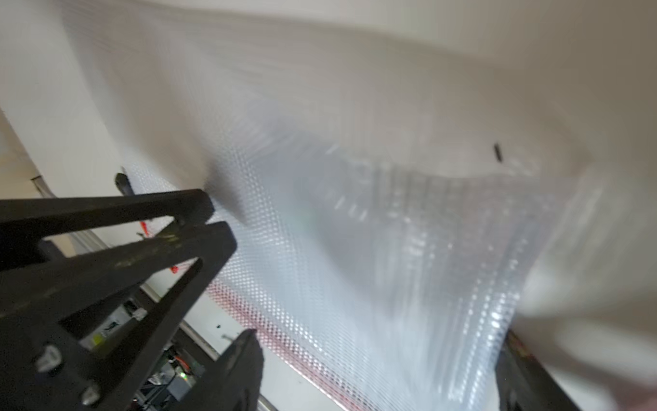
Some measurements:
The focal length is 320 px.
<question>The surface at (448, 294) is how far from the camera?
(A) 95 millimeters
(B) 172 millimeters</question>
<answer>(A) 95 millimeters</answer>
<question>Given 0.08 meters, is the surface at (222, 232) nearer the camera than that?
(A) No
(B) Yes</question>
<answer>(A) No</answer>
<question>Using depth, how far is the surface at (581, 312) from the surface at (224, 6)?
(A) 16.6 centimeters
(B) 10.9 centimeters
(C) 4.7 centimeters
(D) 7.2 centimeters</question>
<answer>(B) 10.9 centimeters</answer>
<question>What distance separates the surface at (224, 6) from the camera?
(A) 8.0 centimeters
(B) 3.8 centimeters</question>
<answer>(A) 8.0 centimeters</answer>
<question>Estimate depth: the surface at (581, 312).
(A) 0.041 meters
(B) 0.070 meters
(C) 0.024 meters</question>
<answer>(B) 0.070 meters</answer>
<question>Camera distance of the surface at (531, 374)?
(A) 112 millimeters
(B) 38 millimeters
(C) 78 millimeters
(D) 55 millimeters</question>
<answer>(C) 78 millimeters</answer>
